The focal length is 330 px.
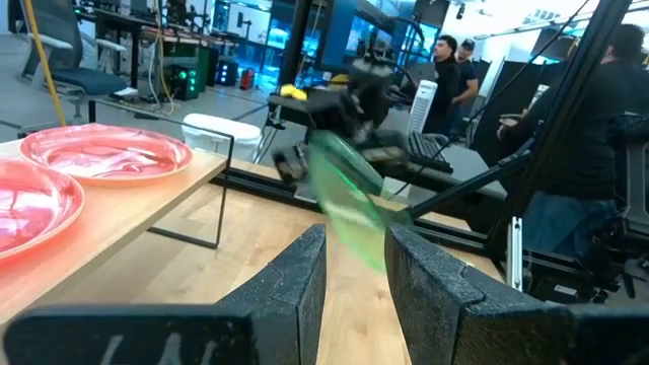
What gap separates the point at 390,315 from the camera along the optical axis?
462 millimetres

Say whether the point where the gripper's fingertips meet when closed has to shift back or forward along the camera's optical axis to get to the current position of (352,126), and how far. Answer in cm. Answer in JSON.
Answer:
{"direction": "forward", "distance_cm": 31.0}

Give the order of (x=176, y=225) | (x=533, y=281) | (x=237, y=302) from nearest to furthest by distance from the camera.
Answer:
(x=237, y=302) → (x=176, y=225) → (x=533, y=281)

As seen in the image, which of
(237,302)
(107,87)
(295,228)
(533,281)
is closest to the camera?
(237,302)

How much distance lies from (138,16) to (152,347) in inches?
175.40

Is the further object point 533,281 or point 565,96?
point 533,281

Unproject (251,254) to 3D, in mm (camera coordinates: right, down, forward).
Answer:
(-117, 108, 512)

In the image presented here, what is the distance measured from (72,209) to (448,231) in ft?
2.235

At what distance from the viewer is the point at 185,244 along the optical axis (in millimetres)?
493

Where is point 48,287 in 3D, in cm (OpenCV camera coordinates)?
(-16.5, 6.0, 19.3)

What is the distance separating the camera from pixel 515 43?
404.5cm

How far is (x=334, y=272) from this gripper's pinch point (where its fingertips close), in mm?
428

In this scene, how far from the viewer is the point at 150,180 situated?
333 millimetres

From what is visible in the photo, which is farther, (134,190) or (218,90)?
(218,90)

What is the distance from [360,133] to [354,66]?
10.0cm

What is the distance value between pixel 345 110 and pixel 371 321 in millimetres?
283

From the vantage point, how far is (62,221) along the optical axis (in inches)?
9.06

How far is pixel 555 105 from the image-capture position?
593 mm

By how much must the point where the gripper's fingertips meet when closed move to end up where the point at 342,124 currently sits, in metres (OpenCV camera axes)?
(0.009, -0.097, 0.308)

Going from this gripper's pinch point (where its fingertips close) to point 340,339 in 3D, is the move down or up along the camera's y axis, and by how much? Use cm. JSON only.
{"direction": "down", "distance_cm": 16.9}

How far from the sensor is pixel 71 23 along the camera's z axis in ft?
7.535

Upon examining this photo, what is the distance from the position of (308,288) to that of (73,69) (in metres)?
3.182

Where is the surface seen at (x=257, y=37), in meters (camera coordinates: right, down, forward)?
(-0.976, -2.073, 4.552)

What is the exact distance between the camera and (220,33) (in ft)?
14.963

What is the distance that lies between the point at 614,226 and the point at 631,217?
3.6cm

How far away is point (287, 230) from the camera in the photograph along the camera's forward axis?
0.605 metres

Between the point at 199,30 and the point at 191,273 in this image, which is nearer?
the point at 191,273
